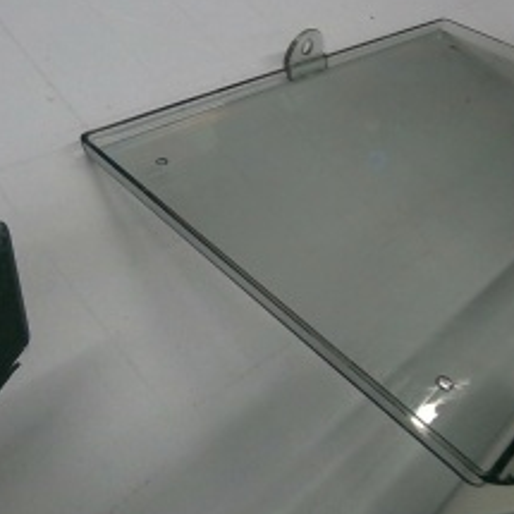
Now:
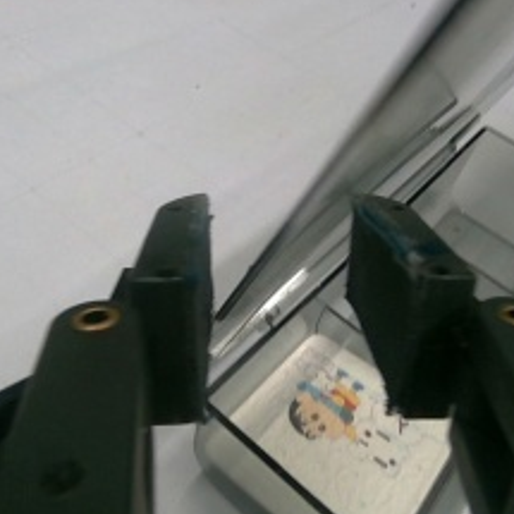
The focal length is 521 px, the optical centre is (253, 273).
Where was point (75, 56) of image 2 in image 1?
out of view
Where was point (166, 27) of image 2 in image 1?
out of view
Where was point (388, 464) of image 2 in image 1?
out of view
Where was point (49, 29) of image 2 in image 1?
out of view
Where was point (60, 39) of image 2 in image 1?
out of view
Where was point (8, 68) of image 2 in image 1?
out of view
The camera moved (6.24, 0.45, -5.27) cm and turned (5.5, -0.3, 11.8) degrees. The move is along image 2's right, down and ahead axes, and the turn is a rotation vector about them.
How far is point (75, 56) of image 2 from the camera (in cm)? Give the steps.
In image 1: out of view, so can't triangulate
Estimated depth ≈ 28.0 cm
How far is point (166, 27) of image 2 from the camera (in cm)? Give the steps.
In image 1: out of view, so can't triangulate
Estimated depth ≈ 31.6 cm
